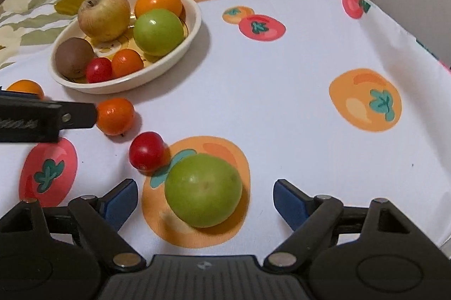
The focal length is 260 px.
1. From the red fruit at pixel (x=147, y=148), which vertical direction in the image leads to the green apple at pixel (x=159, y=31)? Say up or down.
up
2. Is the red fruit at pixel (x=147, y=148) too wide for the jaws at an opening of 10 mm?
yes
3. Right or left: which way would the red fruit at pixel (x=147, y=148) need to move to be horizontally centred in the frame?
right
